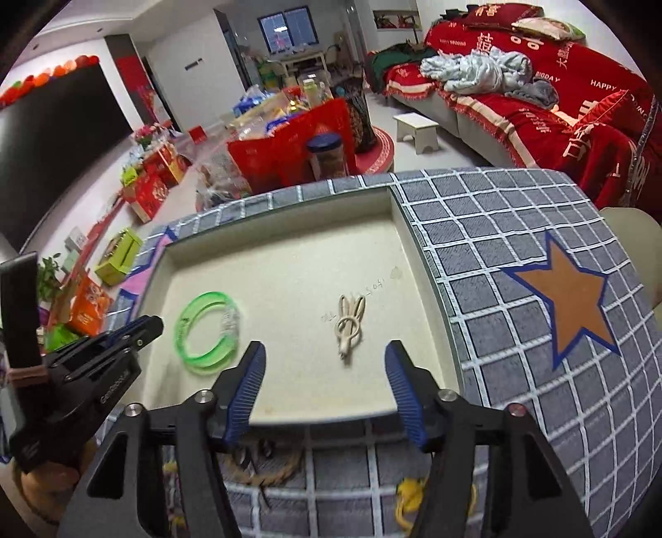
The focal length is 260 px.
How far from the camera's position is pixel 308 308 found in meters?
0.220

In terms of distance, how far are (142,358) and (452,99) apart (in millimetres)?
1570

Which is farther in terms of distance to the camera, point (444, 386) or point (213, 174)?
point (213, 174)

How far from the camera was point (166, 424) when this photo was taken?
61 mm

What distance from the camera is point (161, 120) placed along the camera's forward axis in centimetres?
239.8

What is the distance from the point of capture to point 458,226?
0.788 ft

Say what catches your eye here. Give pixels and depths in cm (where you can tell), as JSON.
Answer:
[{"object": "beige hair clip", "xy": [351, 321], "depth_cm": 20.0}, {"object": "green bangle", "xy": [209, 333]}, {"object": "shallow cream tray", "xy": [290, 414]}, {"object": "yellow chain", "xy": [408, 497]}]

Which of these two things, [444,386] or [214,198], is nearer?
[444,386]

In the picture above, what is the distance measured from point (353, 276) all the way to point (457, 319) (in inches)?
3.91

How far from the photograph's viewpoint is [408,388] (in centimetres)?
8.1

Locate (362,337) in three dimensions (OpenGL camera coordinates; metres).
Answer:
(0.029, -0.042, -0.192)

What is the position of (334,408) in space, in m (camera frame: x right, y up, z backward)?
(0.007, -0.088, -0.164)

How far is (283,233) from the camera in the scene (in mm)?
281

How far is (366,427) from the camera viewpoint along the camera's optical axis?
153mm

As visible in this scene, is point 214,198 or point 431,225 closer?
point 431,225

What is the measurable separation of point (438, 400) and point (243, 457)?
0.525 feet

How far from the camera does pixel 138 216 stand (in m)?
1.739

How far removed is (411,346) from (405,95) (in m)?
2.068
